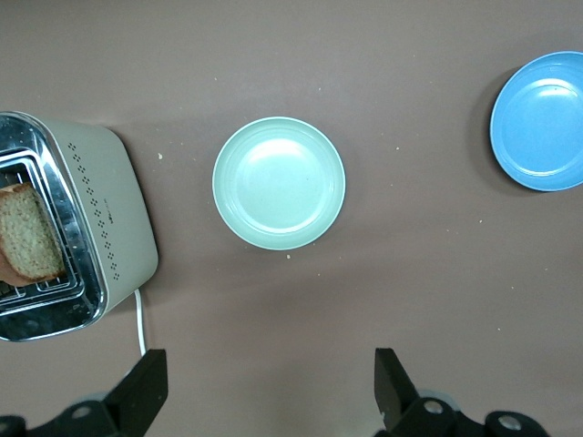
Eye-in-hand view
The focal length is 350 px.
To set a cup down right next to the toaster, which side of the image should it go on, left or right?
left
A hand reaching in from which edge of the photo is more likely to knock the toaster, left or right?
left
